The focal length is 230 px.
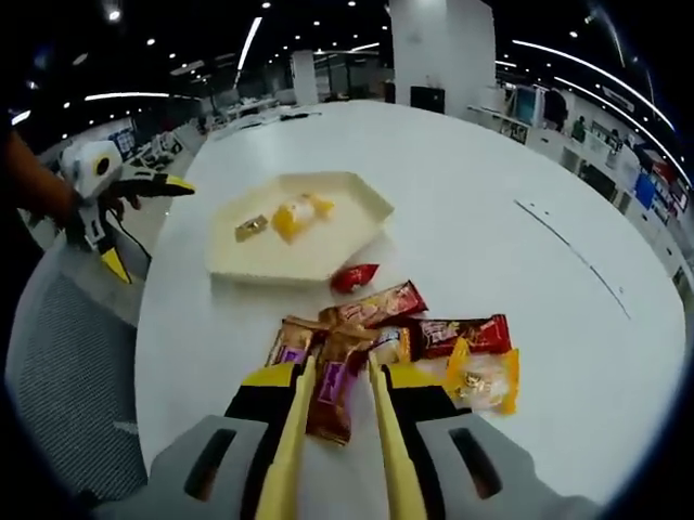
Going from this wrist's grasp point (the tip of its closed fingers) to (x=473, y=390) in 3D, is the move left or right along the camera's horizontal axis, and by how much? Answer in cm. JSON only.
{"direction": "right", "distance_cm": 7.3}

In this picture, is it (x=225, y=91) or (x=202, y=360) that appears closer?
(x=202, y=360)

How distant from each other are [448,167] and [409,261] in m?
0.295

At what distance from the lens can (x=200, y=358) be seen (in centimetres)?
16.3

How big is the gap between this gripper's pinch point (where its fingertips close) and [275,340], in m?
0.076

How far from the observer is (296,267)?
0.224 meters

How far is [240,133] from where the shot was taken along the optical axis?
0.874m

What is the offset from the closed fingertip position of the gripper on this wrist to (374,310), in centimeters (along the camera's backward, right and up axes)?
(-4.5, 1.3, 2.0)

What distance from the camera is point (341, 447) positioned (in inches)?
4.48

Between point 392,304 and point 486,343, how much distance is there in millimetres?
83

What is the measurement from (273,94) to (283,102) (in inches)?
14.11

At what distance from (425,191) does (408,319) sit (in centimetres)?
23.5

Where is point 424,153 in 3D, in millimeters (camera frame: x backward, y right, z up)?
(-454, 187, 254)

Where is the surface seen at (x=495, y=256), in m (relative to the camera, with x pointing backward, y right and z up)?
(-0.220, 0.174, 0.010)

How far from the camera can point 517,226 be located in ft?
0.832

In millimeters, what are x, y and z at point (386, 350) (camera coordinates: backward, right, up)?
(-148, 30, -59)

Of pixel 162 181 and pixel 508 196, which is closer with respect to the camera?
pixel 162 181

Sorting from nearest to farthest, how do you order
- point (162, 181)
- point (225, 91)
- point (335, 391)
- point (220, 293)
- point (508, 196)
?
point (335, 391)
point (220, 293)
point (162, 181)
point (508, 196)
point (225, 91)

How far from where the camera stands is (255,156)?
0.532 m

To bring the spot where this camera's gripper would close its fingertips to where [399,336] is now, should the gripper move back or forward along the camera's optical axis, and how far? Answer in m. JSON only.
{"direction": "forward", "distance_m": 0.026}

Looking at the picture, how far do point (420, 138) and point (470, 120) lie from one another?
237.5 cm

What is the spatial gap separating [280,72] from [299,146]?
604.1 cm

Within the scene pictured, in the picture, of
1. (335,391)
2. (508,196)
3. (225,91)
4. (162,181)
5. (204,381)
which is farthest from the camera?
(225,91)

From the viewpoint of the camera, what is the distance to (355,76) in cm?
443.1

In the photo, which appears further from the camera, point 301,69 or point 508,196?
point 301,69

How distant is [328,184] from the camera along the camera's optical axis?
31.6 centimetres

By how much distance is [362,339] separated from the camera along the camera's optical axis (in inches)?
5.77
